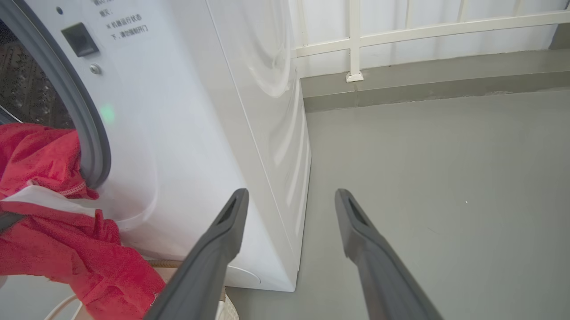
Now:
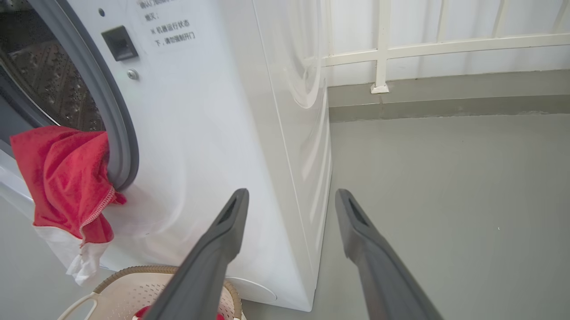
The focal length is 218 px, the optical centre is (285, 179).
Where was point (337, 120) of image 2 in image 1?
[314, 110]
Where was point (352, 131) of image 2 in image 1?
[330, 120]
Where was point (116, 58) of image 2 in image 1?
[77, 54]
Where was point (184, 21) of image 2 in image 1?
[136, 15]
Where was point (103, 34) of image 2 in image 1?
[63, 31]
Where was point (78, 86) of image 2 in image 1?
[46, 87]
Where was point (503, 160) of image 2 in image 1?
[471, 139]
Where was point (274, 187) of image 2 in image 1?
[243, 171]
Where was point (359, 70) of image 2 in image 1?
[334, 59]
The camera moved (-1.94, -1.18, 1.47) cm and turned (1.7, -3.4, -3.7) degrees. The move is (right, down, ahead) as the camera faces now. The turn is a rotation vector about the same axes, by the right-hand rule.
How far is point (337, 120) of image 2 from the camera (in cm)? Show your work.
Match in image 1: (314, 110)
Lens distortion: small
Corrected for the turn = (314, 110) rotated by (-1.7, 3.4, 3.7) degrees = (331, 119)
Shift in x = 331 − 337 = -6 px, too small to triangulate
Depth by eye ≈ 103.0 cm
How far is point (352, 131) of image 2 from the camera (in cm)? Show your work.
Match in image 1: (330, 120)
Lens distortion: small
Corrected for the turn = (330, 120) rotated by (-1.7, 3.4, 3.7) degrees = (347, 130)
Shift in x = 347 − 352 = -5 px, too small to triangulate
Depth by eye ≈ 94.3 cm
